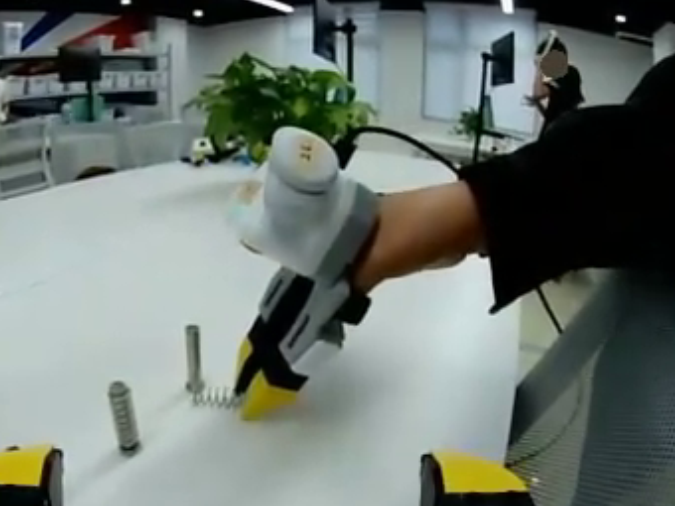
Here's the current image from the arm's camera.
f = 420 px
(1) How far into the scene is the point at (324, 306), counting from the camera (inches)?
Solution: Its depth is about 10.1 inches.
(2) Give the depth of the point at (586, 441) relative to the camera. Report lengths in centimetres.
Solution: Its depth is about 23.2 centimetres.
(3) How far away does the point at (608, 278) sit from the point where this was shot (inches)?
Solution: Maybe 12.5 inches.
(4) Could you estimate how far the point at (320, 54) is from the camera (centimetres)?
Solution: Its depth is about 210.2 centimetres.
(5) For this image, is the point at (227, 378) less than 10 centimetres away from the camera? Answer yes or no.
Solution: No
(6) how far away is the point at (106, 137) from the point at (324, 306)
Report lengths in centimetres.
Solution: 261.2 centimetres or so.
